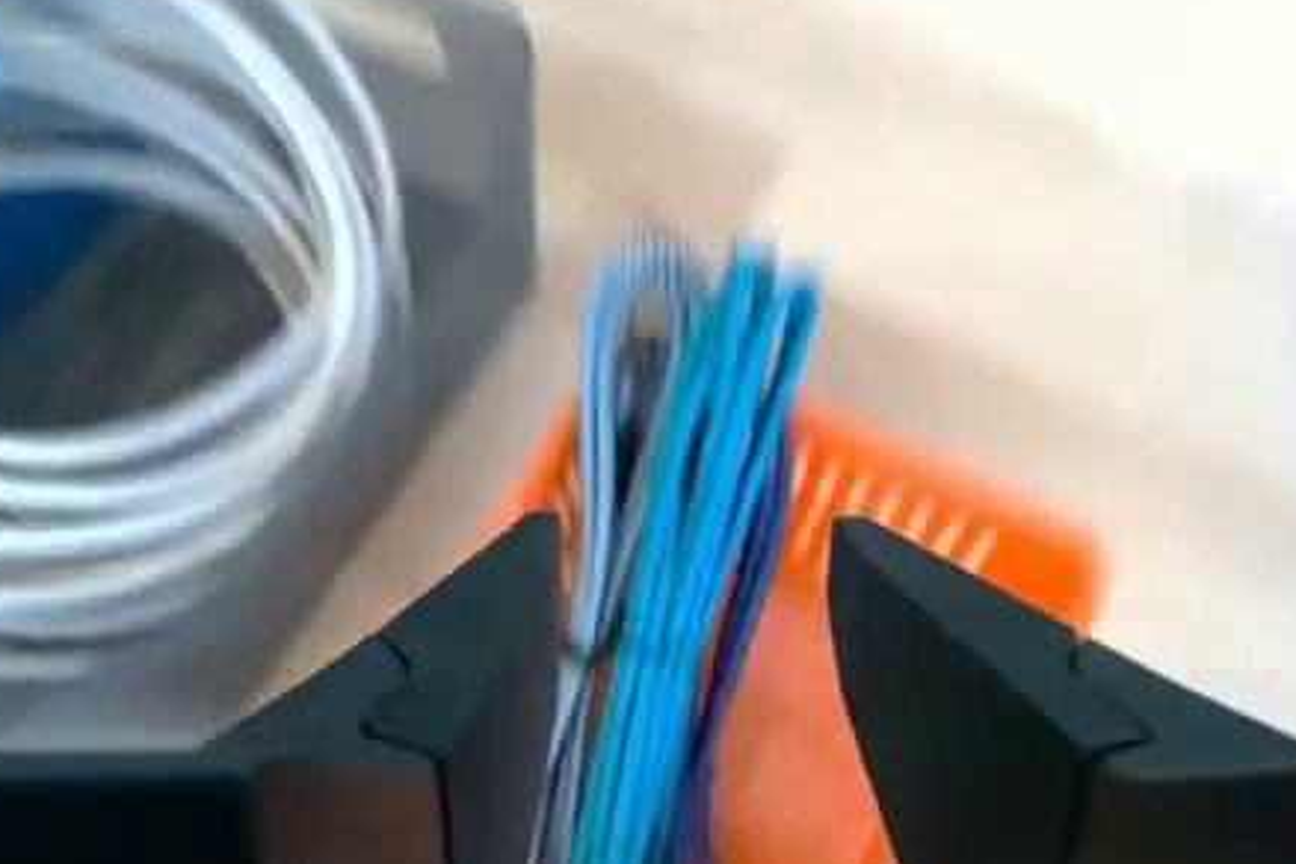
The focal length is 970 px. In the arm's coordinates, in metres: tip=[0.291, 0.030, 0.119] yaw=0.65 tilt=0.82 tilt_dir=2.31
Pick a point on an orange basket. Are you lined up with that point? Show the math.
Orange basket: pixel (800, 841)
Going straight down, the gripper lands at: (709, 688)
Error right in the image ≈ 0.019 m
Error up in the image ≈ -0.027 m
Image right, in the arm's axes = (cos(yaw), sin(yaw)) = (cos(0.65), sin(0.65)) = (0.796, 0.605)
Image up, in the arm's axes = (-sin(yaw), cos(yaw)) = (-0.605, 0.796)
Move = error right · image right + error up · image up = 0.019 · (0.796, 0.605) + (-0.027) · (-0.605, 0.796) = (0.031, -0.010) m
New position = tip + move = (0.291, 0.030) + (0.031, -0.010) = (0.322, 0.020) m
Distance to move = √(0.031² + (-0.010)²) = 0.033 m
Lined up (within 0.02 m)? 0.033 ≥ 0.02, so no
